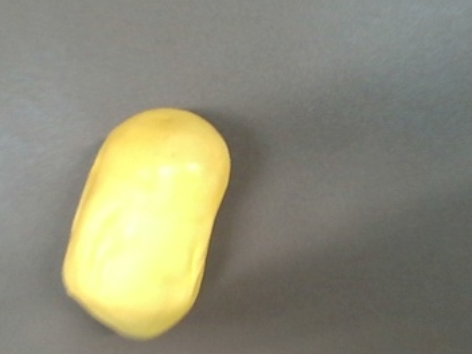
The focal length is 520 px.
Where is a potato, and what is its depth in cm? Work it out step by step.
Pixel: (159, 178)
Opposite edges: (115, 332), (175, 109)
Size in the image = √((175 - 115)² + (332 - 109)²) = 231 px
Physical size ≈ 9.5 cm
Depth = focal length · physical size / size in the image = 520 · 9.5 / 231 = 21.4 cm
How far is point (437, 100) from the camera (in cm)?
22.7
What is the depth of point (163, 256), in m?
0.208
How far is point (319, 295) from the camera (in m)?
0.243
